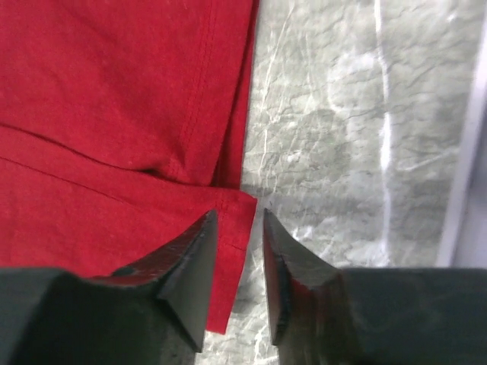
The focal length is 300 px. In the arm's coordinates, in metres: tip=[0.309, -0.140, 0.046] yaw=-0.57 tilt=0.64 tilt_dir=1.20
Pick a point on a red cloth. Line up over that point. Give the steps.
Red cloth: pixel (124, 93)
Spot straight below the gripper: (248, 200)
Offset right in the image ≈ -0.069 m
Offset up in the image ≈ 0.061 m
Image right, in the arm's axes = (cos(yaw), sin(yaw)) = (cos(-0.57), sin(-0.57)) = (0.842, -0.540)
Image up, in the arm's axes = (-sin(yaw), cos(yaw)) = (0.540, 0.842)
Move = offset right × image right + offset up × image up = -0.069 × (0.842, -0.540) + 0.061 × (0.540, 0.842) = (-0.025, 0.089) m
Target = tip + move = (0.309, -0.140) + (-0.025, 0.089) = (0.284, -0.051) m
Length of the move = √((-0.025)² + 0.089²) = 0.092 m
Lined up to begin with (within 0.02 m)? 0.092 ≥ 0.02, so no
